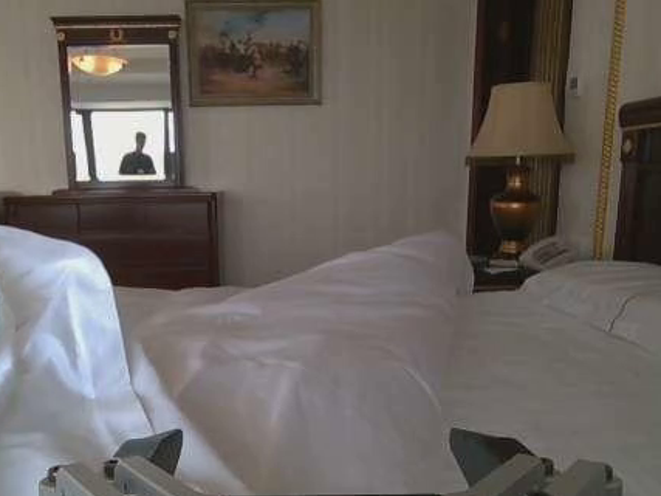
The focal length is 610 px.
In camera coordinates, the bunched duvet at (17, 340) has a depth of 54 centimetres.
The depth of the spot at pixel (435, 129) is 395 centimetres.
Along the optical axis, the spot at pixel (47, 24) is offset behind the spot at pixel (581, 188) by 100 centimetres.
Checking the spot at pixel (460, 233) against the spot at pixel (486, 399), the one with less depth is the spot at pixel (486, 399).
Between the spot at pixel (98, 199) and the spot at pixel (273, 475), the more distant from the lens is the spot at pixel (98, 199).
The estimated distance from the bunched duvet at (17, 340) to the spot at pixel (435, 129) is 363 centimetres.
